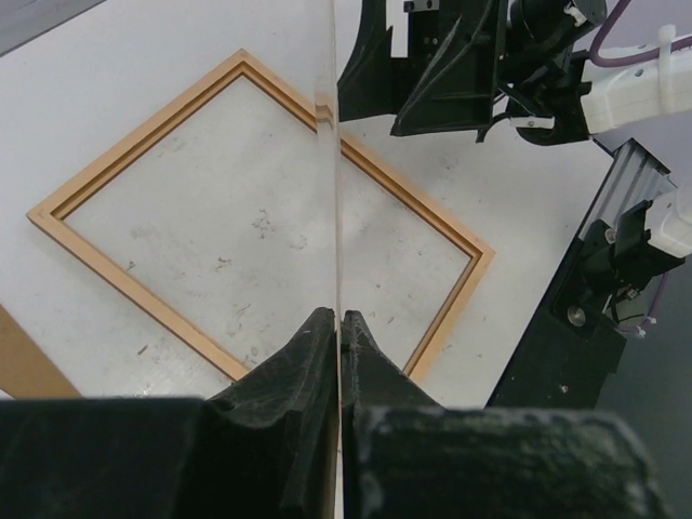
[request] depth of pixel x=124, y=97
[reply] 57.1cm
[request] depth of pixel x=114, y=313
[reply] 48.4cm
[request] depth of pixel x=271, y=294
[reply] 53.9cm
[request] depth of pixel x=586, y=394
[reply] 60.7cm
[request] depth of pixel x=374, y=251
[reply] 59.6cm
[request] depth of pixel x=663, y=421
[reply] 62.9cm
